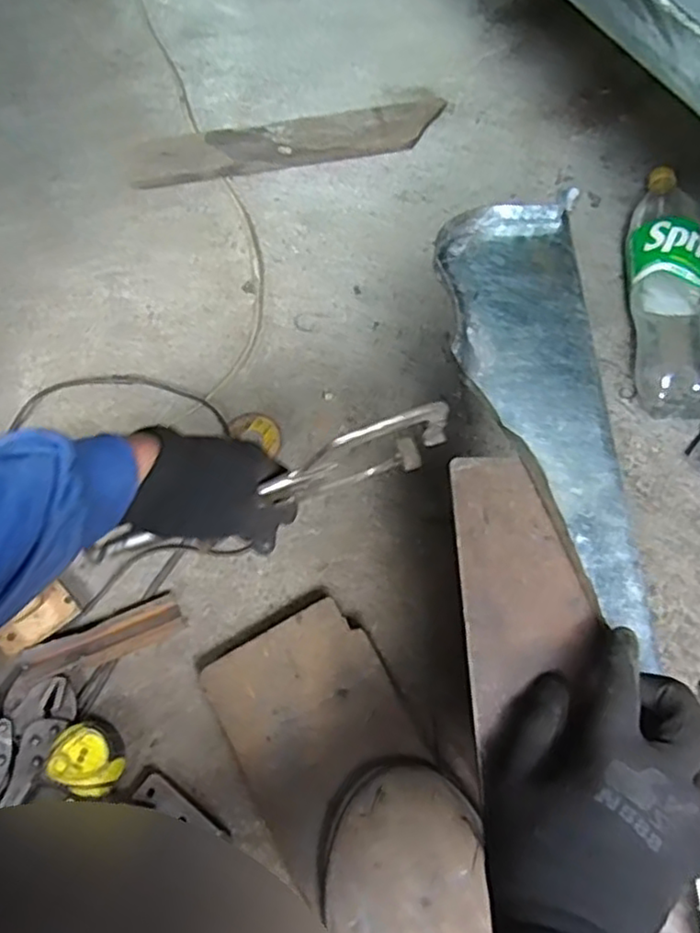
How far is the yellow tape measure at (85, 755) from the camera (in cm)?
62.6
